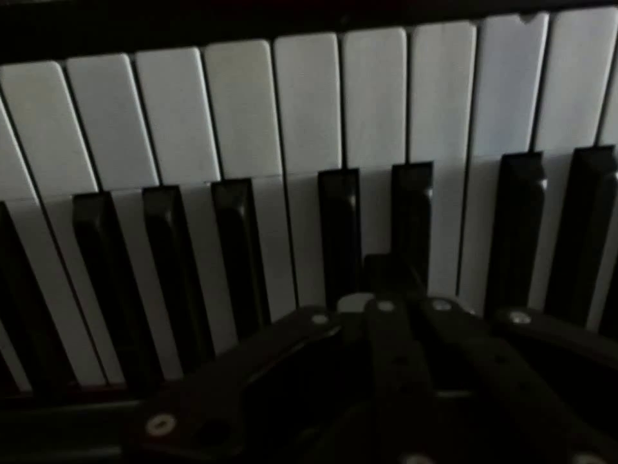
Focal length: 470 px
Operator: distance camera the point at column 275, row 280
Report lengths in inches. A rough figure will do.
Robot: Depth: 8 inches.
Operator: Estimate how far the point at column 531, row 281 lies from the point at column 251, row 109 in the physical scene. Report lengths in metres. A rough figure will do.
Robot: roughly 0.14 metres
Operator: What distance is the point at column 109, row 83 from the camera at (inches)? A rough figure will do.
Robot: Somewhere near 6 inches.
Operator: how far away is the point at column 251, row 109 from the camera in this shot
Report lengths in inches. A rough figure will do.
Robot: The point at column 251, row 109 sits about 7 inches away.
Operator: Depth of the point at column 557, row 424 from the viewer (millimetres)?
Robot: 77 millimetres.
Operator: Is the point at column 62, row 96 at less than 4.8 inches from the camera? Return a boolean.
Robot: False
